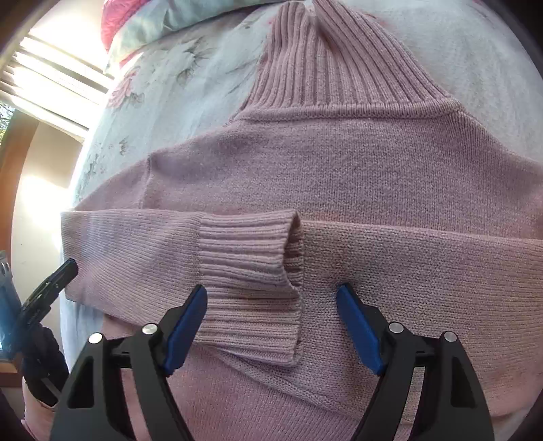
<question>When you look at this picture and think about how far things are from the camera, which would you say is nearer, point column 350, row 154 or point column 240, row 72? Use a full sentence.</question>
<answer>Of point column 350, row 154 and point column 240, row 72, the one in front from the camera's view is point column 350, row 154.</answer>
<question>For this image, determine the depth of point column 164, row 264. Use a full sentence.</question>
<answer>The camera is separated from point column 164, row 264 by 150mm.</answer>
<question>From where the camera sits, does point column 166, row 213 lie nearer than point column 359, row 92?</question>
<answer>no</answer>
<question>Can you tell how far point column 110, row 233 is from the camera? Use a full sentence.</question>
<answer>The z-distance from the camera to point column 110, row 233 is 180mm.</answer>
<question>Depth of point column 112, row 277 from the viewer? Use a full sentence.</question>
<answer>The depth of point column 112, row 277 is 168mm.</answer>
